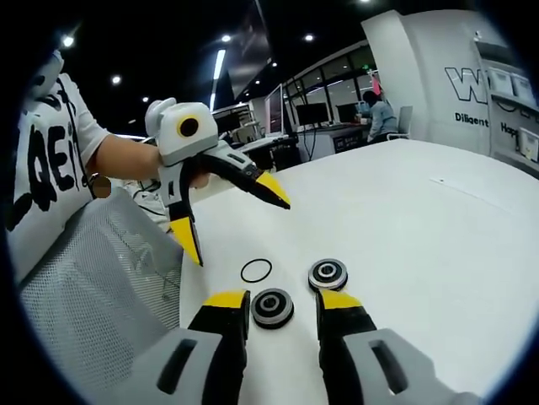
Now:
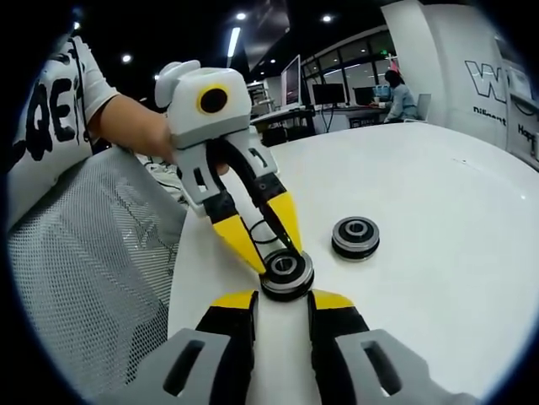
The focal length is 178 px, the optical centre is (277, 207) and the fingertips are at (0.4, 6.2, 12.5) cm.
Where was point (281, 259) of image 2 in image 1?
[267, 298]
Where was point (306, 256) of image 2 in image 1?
[287, 295]
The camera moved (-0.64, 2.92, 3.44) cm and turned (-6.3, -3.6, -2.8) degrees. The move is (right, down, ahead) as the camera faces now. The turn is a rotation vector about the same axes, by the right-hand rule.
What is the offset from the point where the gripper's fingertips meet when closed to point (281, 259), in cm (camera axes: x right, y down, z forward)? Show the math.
In image 1: (267, 298)
Lens distortion: too large to triangulate
Depth by eye ≈ 13.1 cm
Right of the camera = (x - centre x) × depth / focal length = (281 - 277) × 13.1 / 178 = 0.3 cm
Down from the camera = (y - centre y) × depth / focal length = (259 - 207) × 13.1 / 178 = 3.8 cm
From the fingertips = (right, down, depth) - fingertips = (0.3, 3.8, 13.1) - (0.4, 6.2, 12.5) = (-0.1, -2.4, 0.6) cm
Is that point where the fingertips would close? no
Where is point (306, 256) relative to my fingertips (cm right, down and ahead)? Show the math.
In image 1: (287, 295)
Lens distortion: too large to triangulate
Depth by eye ≈ 13.1 cm
Right of the camera ≈ 2.1 cm
Down from the camera ≈ 3.8 cm
From the fingertips = (right, down, depth) - fingertips = (2.1, 3.8, 13.1) - (0.4, 6.2, 12.5) = (1.7, -2.4, 0.6) cm
Is that point where the fingertips would close? no
